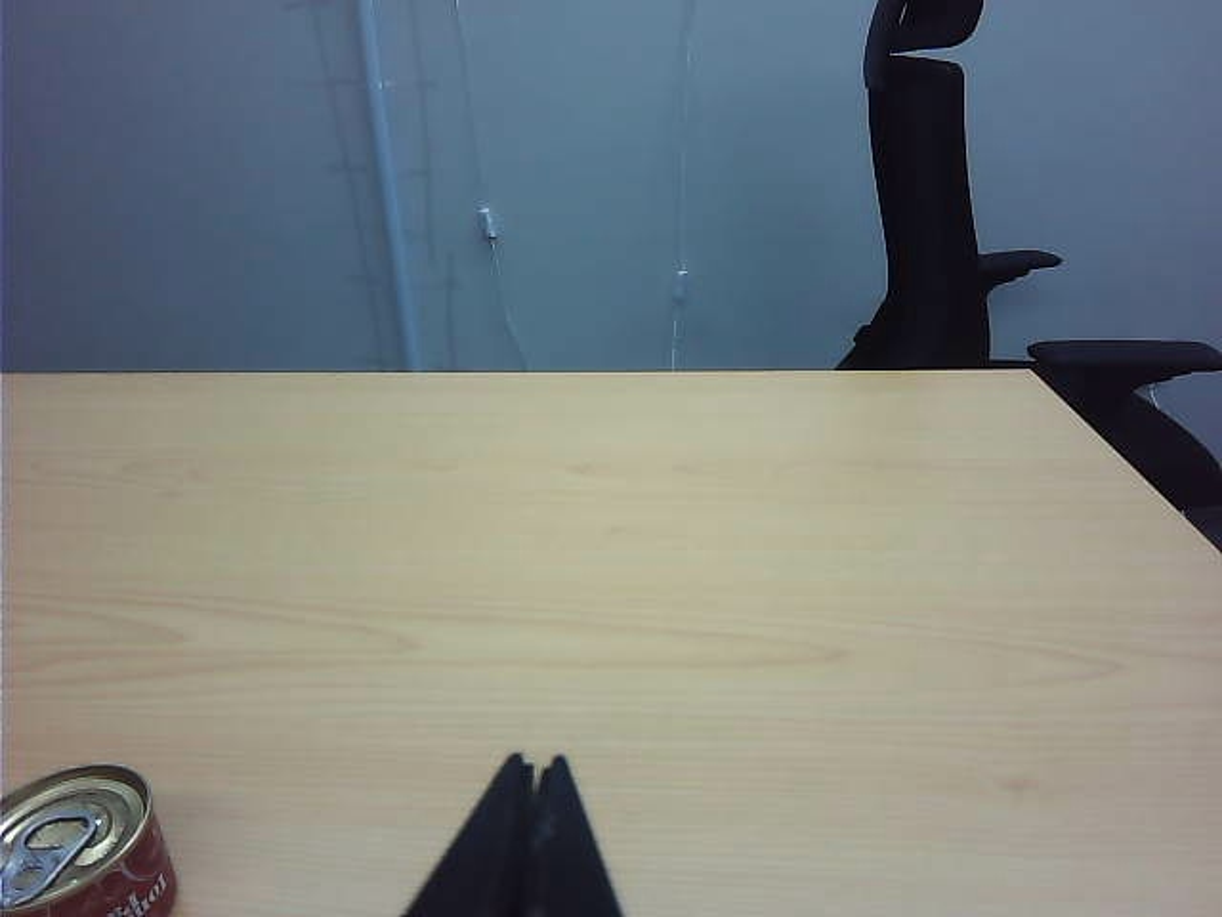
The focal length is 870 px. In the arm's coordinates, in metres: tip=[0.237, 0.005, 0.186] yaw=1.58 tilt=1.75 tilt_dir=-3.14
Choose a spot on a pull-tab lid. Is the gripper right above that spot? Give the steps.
Pull-tab lid: pixel (77, 841)
Spot straight below the gripper: below the picture
Gap right in the picture ~ -0.159 m
Gap up in the picture ~ 0.120 m
Picture right, in the arm's axes = (cos(yaw), sin(yaw)) = (cos(1.58), sin(1.58)) = (-0.009, 1.000)
Picture up, in the arm's axes = (-sin(yaw), cos(yaw)) = (-1.000, -0.009)
Move = gap right * picture right + gap up * picture up = -0.159 * (-0.009, 1.000) + 0.120 * (-1.000, -0.009) = (-0.119, -0.160) m
New position = tip + move = (0.237, 0.005) + (-0.119, -0.160) = (0.118, -0.155) m
Distance to move = sqrt((-0.119)**2 + (-0.160)**2) = 0.199 m
Lined up (within 0.02 m)? 0.199 >= 0.02, so no
